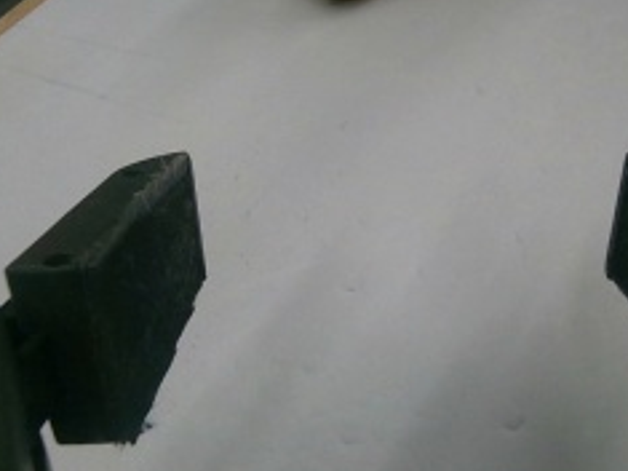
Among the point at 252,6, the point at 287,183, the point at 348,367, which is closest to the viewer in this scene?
the point at 348,367

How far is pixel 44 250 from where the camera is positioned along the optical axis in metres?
0.080

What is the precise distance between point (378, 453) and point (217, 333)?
2.31 inches

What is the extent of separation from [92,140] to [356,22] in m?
0.121

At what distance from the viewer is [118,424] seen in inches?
3.22

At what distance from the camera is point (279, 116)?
0.700ft

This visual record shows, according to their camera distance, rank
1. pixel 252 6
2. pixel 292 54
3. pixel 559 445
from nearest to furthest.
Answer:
pixel 559 445
pixel 292 54
pixel 252 6

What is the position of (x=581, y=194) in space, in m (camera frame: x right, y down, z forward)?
(0.069, -0.011, 0.142)

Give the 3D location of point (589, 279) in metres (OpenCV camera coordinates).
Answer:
(0.063, 0.010, 0.128)

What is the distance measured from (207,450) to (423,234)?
3.01 inches

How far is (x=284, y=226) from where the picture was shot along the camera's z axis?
0.178 meters

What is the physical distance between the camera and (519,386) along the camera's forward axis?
120 millimetres

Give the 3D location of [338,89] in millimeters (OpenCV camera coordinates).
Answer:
(9, -53, 209)

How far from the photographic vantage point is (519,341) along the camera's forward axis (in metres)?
0.126

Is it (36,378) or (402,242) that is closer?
(36,378)

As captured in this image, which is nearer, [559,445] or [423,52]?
[559,445]

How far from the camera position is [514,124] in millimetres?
166

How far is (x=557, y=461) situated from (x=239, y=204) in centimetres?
12.2

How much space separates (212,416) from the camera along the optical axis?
0.148 m

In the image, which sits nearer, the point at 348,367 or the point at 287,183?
the point at 348,367

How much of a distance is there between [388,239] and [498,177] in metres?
0.035

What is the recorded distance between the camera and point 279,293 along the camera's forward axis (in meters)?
0.163
